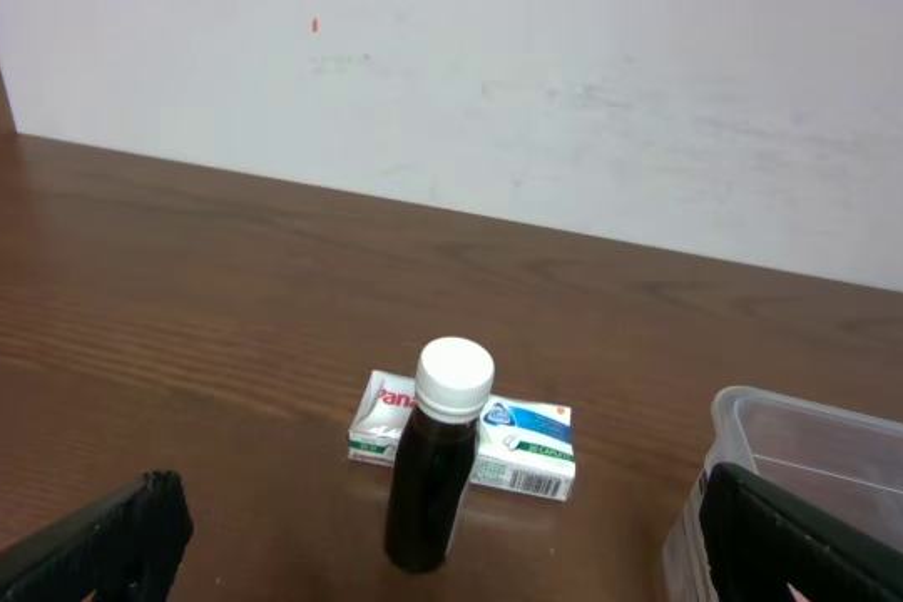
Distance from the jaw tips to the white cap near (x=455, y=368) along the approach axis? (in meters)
The white cap near (x=455, y=368) is 0.106 meters ahead.

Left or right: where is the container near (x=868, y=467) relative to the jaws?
The container near (x=868, y=467)? right.

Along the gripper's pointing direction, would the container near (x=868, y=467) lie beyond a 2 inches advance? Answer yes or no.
Yes

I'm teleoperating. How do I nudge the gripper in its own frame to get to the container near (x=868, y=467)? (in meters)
The fingertips will meet the container near (x=868, y=467) after a gripper-frame move of 0.199 meters right, 0.102 meters down and 0.116 meters forward.

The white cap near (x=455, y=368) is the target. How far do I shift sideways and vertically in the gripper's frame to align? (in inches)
The alignment correction needed for the white cap near (x=455, y=368) in the gripper's own frame is 0.4 inches right and 1.7 inches down.

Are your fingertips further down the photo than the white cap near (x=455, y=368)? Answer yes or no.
Yes.

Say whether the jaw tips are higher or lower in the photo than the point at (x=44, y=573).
In the photo, the jaw tips appear higher than the point at (x=44, y=573).

